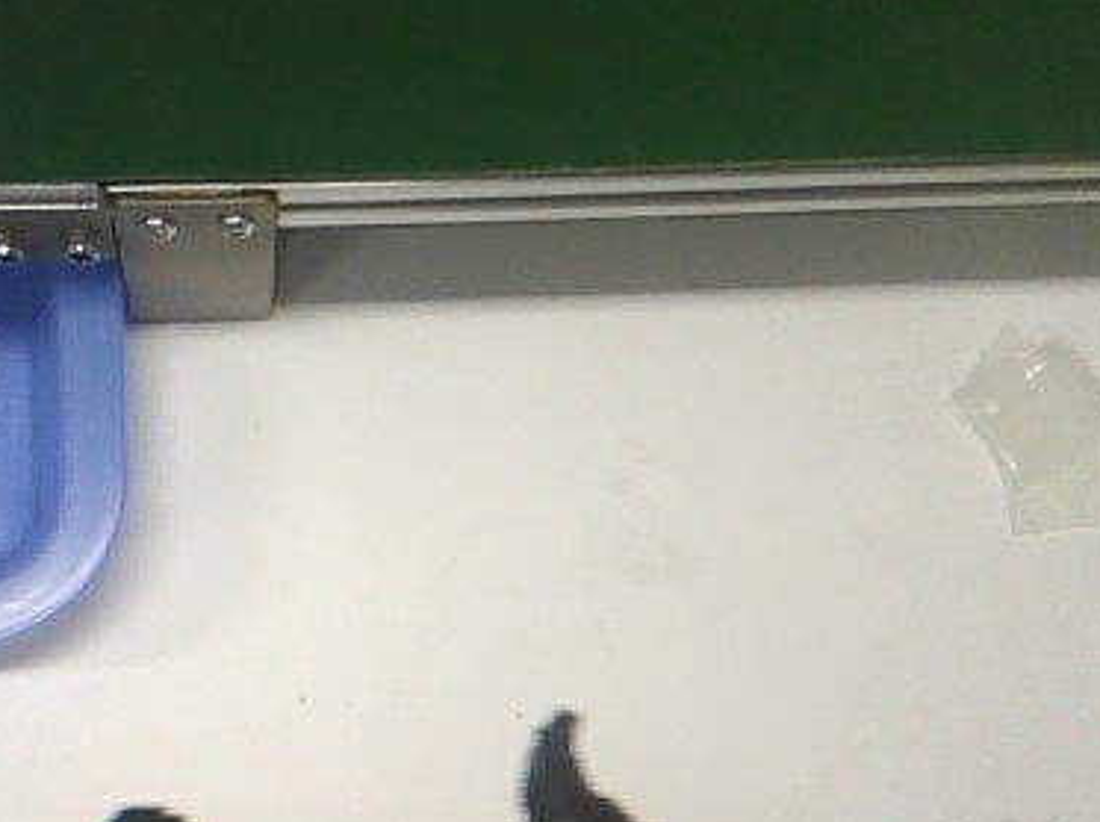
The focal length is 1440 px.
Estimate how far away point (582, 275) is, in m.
0.365
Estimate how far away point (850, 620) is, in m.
0.364
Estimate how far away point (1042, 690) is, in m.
0.366
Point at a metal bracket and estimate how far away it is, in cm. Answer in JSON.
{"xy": [196, 246], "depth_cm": 30.5}
